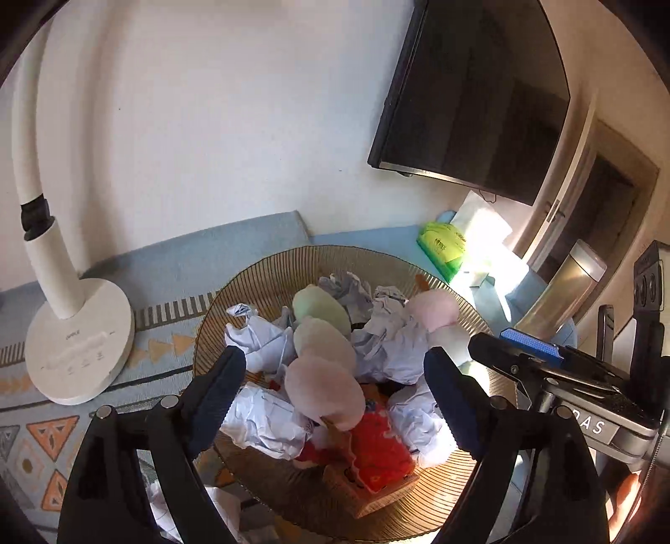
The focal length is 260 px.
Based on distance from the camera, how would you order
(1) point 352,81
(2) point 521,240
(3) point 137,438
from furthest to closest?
(2) point 521,240
(1) point 352,81
(3) point 137,438

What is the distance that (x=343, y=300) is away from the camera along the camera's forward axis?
0.721 feet

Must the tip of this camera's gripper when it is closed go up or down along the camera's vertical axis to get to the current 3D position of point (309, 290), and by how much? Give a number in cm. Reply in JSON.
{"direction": "up", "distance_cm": 2.7}

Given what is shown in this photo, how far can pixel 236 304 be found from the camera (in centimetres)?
18.8

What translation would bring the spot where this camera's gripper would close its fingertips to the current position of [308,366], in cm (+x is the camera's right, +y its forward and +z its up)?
(-1.2, 0.3, -1.2)

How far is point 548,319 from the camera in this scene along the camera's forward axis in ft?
0.961

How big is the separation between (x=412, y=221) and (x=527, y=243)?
4.995ft

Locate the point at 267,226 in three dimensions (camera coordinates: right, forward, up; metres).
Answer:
(-0.088, 0.339, 0.073)

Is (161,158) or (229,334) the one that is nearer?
(229,334)

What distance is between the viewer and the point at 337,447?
13.7 cm

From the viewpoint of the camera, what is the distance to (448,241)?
437mm

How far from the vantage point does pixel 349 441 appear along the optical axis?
0.134m

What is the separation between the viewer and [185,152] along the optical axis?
0.221 metres

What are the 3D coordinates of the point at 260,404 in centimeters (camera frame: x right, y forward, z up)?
(-3.9, 12.5, -6.8)

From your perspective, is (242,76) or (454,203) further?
(454,203)

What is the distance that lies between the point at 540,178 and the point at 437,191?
0.596 metres

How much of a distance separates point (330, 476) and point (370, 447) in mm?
33

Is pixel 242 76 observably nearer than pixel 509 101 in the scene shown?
Yes

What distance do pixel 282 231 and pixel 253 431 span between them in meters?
0.275

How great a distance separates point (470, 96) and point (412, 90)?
5.26 inches

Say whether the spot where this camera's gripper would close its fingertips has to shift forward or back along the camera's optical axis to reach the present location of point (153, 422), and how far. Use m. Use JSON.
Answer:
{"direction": "back", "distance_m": 0.077}

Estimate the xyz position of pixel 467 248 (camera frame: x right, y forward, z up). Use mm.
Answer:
(253, 432, 59)

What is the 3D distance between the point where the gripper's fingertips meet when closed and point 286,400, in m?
0.041

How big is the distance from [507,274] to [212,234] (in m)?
0.517

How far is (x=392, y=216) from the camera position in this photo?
0.493 meters

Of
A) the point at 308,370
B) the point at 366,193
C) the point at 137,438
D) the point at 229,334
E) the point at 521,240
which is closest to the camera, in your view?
the point at 137,438

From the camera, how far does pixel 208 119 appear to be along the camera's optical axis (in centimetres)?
21.1
